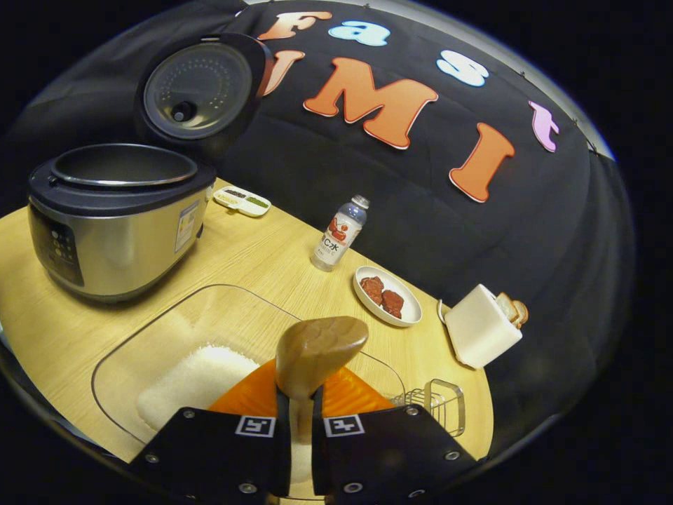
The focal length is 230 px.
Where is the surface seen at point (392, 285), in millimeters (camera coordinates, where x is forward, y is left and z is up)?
(588, -154, -100)

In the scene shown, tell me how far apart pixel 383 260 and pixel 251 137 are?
0.67m

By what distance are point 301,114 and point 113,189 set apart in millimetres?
670

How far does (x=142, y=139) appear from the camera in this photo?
20.9cm

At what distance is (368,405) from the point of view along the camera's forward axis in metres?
0.08

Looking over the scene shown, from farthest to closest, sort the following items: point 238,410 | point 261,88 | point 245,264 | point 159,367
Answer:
point 245,264, point 261,88, point 159,367, point 238,410

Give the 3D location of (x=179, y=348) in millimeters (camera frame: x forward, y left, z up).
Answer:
(178, 164, -120)

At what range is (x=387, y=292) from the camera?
1.755ft

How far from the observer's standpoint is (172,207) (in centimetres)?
16.4

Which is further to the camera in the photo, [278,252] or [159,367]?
[278,252]

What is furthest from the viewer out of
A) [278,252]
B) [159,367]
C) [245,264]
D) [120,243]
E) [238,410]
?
[278,252]

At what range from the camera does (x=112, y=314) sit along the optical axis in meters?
0.15

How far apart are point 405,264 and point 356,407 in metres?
0.70

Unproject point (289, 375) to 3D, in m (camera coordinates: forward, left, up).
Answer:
(0.082, 0.018, -0.060)

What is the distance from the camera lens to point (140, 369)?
0.12m

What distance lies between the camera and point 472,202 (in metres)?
0.62

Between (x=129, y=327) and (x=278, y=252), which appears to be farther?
(x=278, y=252)

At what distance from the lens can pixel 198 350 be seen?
7.51 inches

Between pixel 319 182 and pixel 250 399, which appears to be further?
pixel 319 182

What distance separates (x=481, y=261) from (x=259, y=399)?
819mm

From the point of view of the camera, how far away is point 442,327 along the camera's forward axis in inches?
21.57

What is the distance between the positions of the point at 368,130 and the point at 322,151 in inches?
6.55

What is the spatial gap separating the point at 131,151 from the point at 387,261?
0.75m
